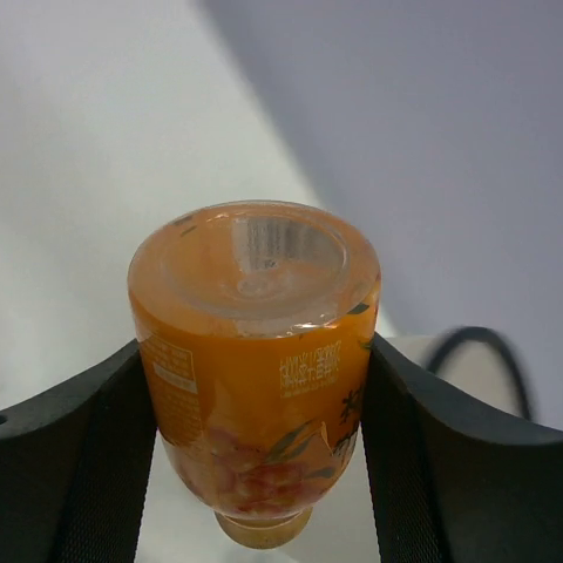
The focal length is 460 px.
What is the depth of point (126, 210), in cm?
40.1
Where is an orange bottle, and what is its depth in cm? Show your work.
Pixel: (256, 293)
Endpoints: (152, 395), (369, 351)
Apparent size = √((369 − 152)² + (395 − 351)²) = 221 px
Real size ≈ 5.4 cm
Depth = focal length × real size / apparent size = 460 × 5.4 / 221 = 11.2 cm
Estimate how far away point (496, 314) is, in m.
0.58
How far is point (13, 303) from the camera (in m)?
0.33
